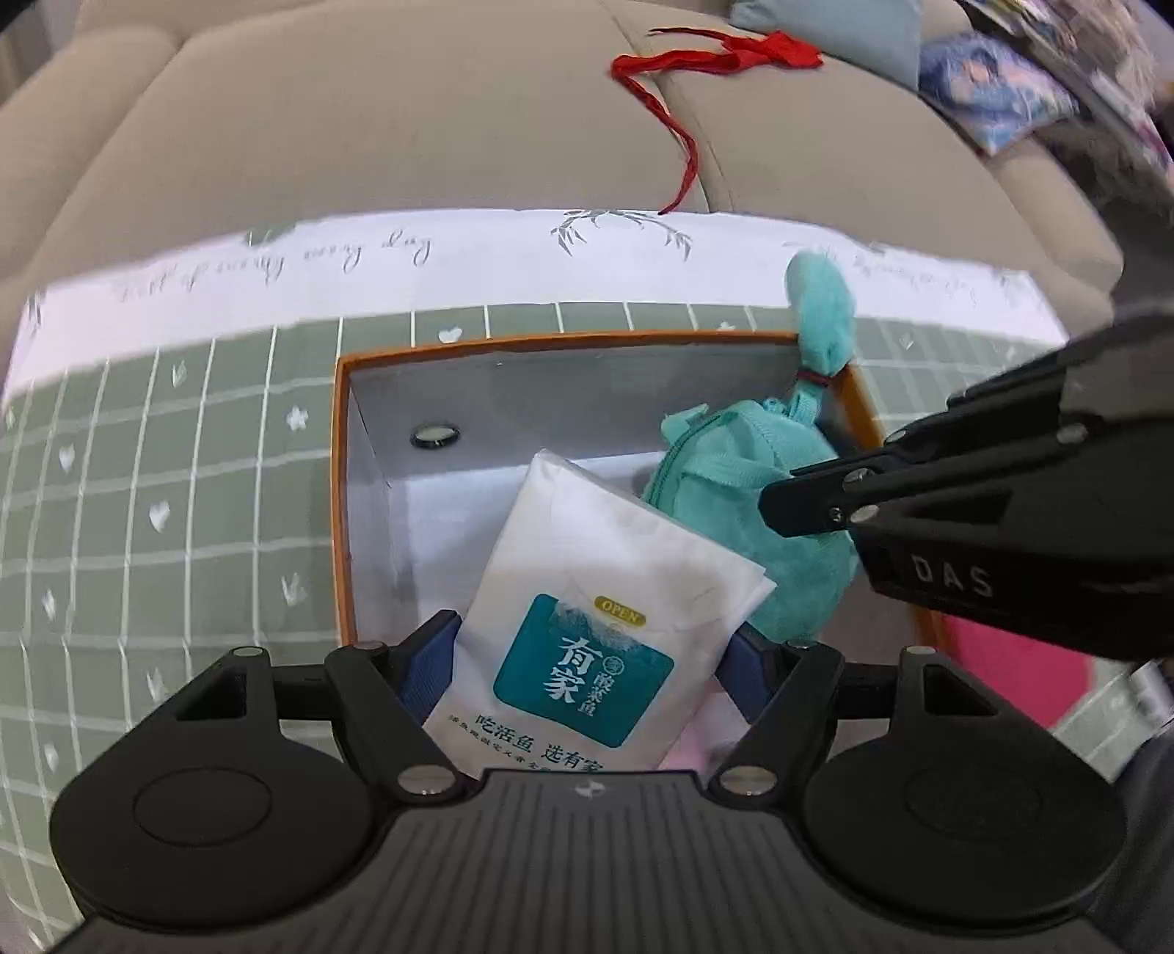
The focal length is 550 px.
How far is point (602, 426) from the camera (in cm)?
26.8
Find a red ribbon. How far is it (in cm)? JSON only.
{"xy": [743, 51], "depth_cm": 52.3}
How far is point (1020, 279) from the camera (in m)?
0.54
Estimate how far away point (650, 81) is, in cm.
49.6
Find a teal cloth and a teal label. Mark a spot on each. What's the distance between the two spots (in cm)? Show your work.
Teal cloth: at (719, 461), depth ~ 18.0 cm
Teal label: at (572, 671), depth ~ 12.1 cm
Difference across the image ~ 6.9 cm
Depth difference = 18.0 - 12.1 = 5.9 cm
Total distance = sqrt(difference across the image**2 + depth difference**2) = sqrt(6.9**2 + 5.9**2) = 9.1 cm
